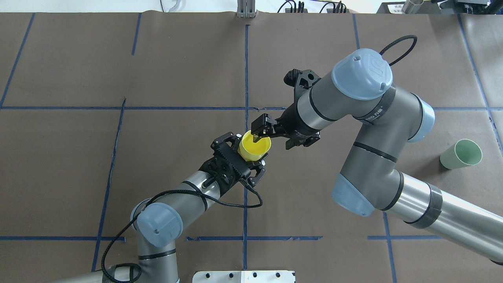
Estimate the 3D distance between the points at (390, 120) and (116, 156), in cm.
74.9
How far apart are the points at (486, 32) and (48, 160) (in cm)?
156.6
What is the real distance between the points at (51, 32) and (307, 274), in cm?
118.7
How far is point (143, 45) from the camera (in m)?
0.975
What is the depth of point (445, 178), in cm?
82.0
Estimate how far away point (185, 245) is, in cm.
74.9
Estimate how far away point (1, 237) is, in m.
0.748
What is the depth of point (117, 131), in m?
0.862
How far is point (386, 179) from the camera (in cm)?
44.6
